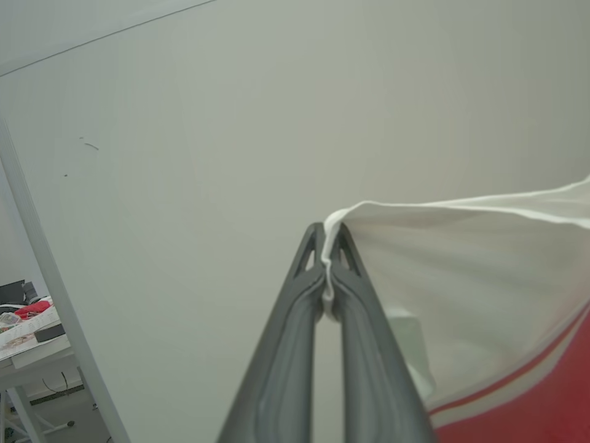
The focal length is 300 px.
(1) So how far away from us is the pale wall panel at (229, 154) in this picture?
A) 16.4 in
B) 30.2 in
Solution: A
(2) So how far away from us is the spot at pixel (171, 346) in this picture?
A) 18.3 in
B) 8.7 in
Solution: A
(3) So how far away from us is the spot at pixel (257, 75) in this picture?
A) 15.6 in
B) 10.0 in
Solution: A
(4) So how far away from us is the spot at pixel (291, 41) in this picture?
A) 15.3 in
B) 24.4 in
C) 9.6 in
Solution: A
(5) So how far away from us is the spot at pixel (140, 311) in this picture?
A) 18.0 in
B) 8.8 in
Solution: A
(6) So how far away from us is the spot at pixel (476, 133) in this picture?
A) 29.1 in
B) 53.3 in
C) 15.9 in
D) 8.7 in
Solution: C
